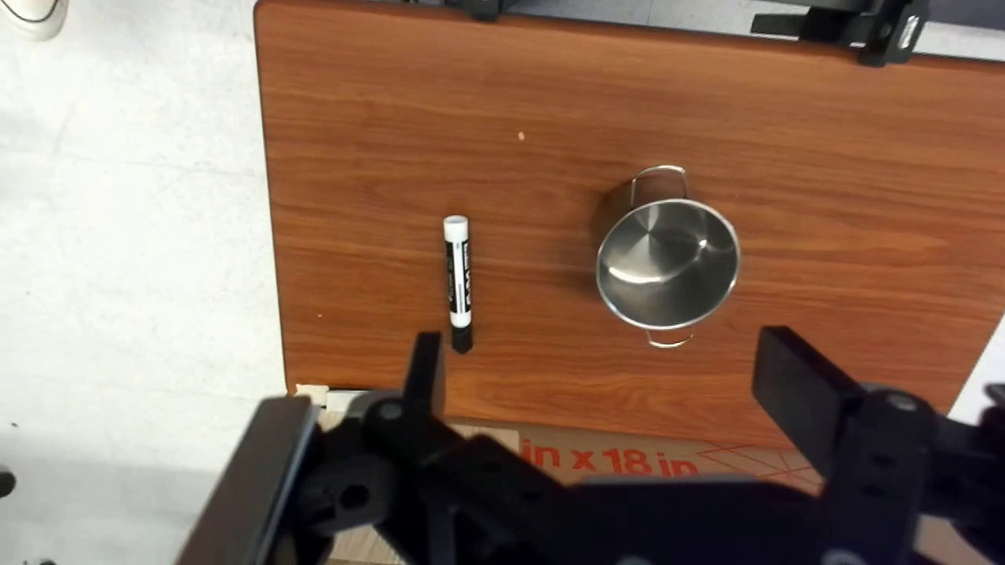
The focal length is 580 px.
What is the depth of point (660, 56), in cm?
38.2
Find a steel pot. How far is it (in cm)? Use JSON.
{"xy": [667, 263], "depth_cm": 44.0}
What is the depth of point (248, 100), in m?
1.10
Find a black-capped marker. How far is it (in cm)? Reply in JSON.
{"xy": [459, 275], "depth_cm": 44.0}
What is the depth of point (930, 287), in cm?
45.0
